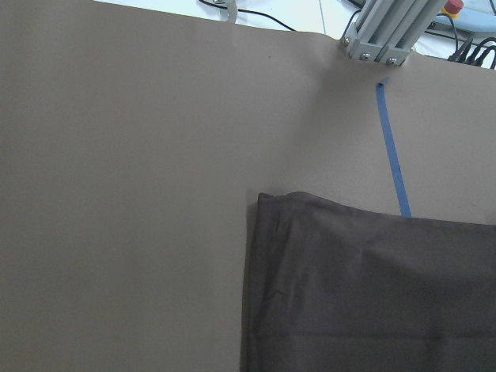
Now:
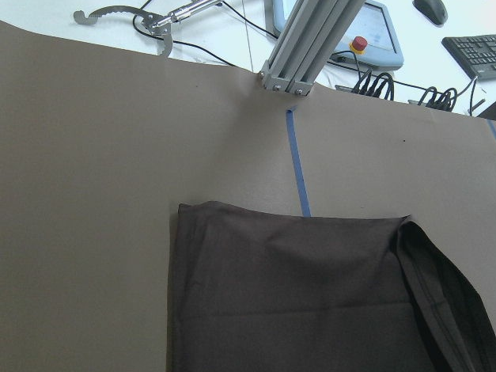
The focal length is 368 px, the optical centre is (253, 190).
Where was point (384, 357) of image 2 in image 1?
out of view
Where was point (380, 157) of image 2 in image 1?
[493, 140]
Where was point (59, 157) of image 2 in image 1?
[117, 141]
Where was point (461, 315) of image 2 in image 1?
out of view
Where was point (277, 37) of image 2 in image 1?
[354, 1]
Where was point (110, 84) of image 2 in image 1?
[172, 55]
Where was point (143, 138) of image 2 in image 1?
[210, 118]
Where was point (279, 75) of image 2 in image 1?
[369, 41]
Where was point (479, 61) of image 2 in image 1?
out of view
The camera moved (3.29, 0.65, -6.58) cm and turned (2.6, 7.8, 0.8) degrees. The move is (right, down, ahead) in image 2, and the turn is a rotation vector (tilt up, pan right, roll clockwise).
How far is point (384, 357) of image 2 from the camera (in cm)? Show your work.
Match in image 1: out of view, so can't triangulate
Estimated depth ≈ 35.8 cm
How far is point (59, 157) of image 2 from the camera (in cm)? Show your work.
Match in image 1: (117, 141)
Lens distortion: small
Without the rotation = (117, 141) rotated by (-2.6, -7.8, -0.8) degrees = (57, 158)
Parallax in x = 57 - 59 = -2 px, too small to triangulate
Estimated depth ≈ 35.1 cm
